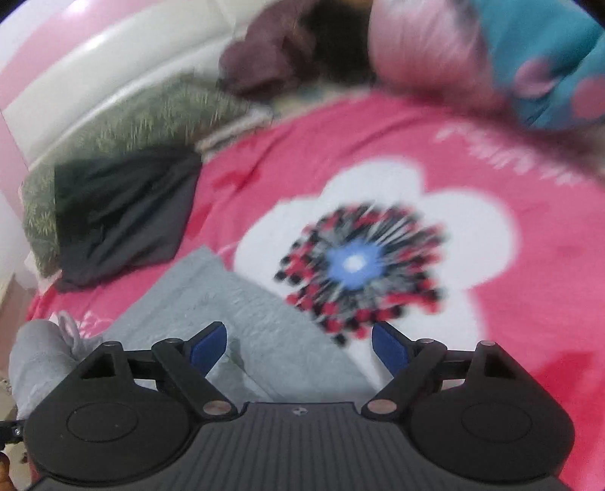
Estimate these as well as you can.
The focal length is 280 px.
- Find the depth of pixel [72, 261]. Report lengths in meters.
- approx. 0.334m
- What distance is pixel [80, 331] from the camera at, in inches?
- approx. 10.5in
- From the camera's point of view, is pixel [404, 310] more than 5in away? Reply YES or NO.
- YES
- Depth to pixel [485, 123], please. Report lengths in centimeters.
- approx. 28.6cm
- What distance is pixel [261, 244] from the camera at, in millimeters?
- approx. 265mm
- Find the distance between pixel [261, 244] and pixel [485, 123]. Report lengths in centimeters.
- approx. 32.9cm
